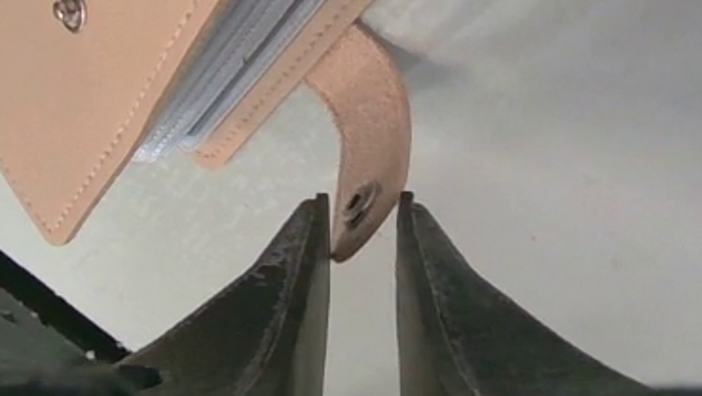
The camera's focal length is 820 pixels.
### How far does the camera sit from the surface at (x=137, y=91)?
approx. 13.9cm

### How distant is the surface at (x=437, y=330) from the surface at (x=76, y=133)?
approx. 9.5cm

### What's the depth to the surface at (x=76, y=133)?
approx. 15.6cm

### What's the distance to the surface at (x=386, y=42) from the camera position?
approx. 17.4cm

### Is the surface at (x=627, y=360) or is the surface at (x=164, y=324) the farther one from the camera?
the surface at (x=164, y=324)

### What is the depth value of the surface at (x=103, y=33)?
approx. 14.0cm

